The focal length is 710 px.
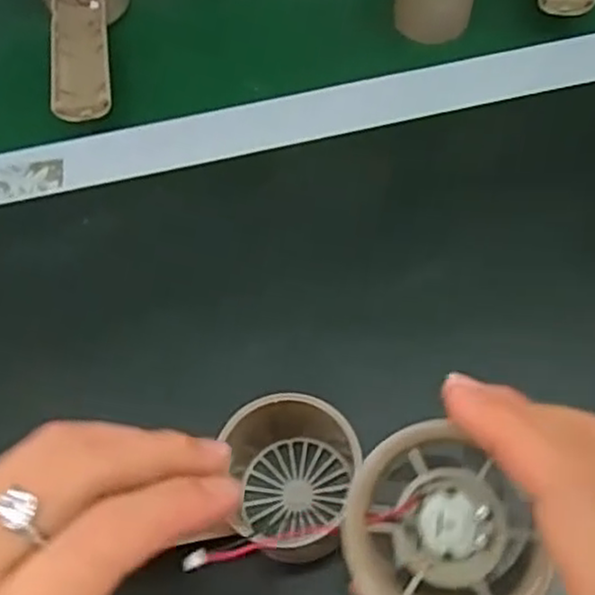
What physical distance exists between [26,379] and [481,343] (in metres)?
0.260

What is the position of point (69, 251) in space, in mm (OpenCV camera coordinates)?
(-125, -25, 390)

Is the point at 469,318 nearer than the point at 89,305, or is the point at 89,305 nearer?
the point at 89,305

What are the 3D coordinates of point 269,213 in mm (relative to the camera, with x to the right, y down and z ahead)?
(-17, -50, 421)

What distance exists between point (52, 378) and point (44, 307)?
38 millimetres

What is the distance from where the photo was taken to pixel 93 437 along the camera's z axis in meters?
0.201

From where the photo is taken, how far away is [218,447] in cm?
21.5

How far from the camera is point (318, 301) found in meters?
0.431

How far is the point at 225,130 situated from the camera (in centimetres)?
41.6

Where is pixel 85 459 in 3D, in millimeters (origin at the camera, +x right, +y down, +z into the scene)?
(-57, 43, 194)

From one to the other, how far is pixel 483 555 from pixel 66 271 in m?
0.274

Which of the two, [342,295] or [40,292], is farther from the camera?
[342,295]

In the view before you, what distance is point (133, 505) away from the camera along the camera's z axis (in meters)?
0.182

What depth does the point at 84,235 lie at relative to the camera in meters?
0.393

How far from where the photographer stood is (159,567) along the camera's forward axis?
0.345 m

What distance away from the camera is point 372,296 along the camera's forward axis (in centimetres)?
43.5

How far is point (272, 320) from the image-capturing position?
426 millimetres

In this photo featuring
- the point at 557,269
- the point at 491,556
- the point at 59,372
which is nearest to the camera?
the point at 491,556

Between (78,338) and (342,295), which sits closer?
(78,338)

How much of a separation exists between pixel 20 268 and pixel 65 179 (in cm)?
6.2

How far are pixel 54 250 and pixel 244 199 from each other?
110 mm

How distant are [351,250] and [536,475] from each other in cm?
27.0

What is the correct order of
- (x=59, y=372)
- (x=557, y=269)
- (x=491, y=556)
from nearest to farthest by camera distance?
(x=491, y=556)
(x=59, y=372)
(x=557, y=269)
